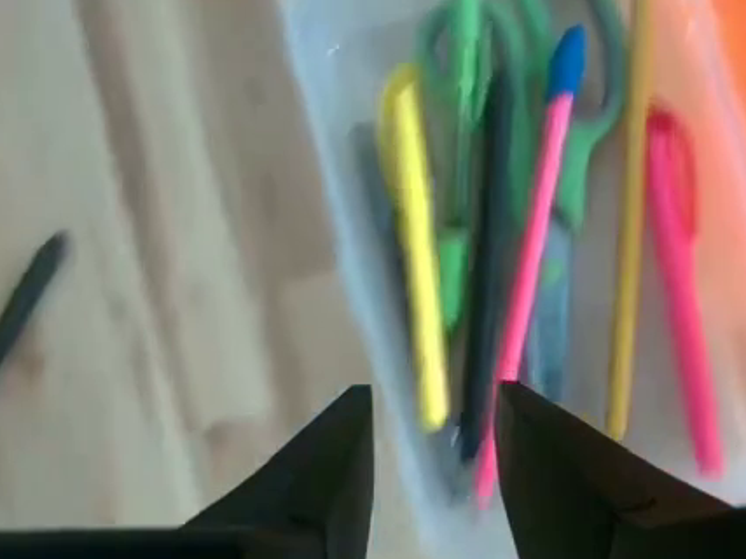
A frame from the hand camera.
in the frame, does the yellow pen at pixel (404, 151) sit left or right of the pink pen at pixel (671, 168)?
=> left
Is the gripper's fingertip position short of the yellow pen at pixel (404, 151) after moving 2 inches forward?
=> yep
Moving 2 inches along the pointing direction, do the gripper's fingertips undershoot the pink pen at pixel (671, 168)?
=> yep
